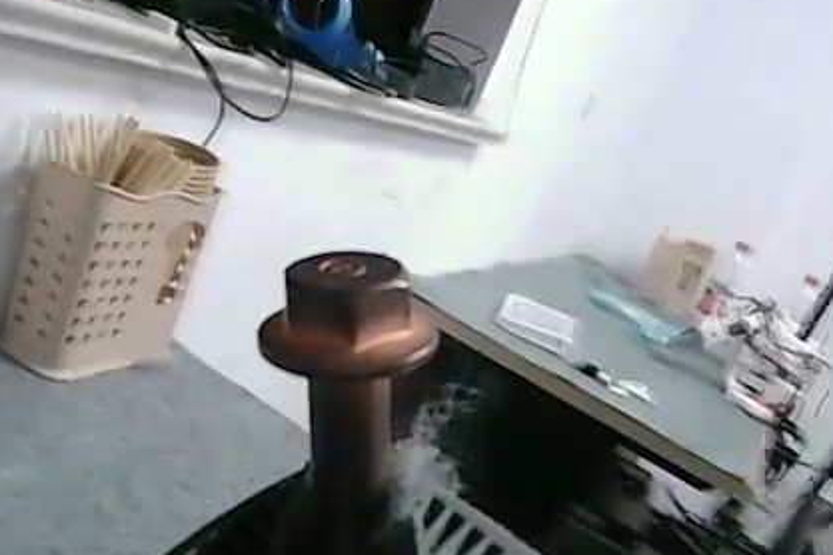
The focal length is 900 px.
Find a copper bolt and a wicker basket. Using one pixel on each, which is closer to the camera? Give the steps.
Copper bolt: pixel (348, 332), depth ≈ 10.5 cm
Wicker basket: pixel (108, 254), depth ≈ 68.3 cm
Compare the depths: 10.5 < 68.3
Closer to the camera: copper bolt
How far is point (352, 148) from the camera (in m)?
1.046
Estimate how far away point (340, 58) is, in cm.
91.0
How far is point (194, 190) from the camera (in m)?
0.729
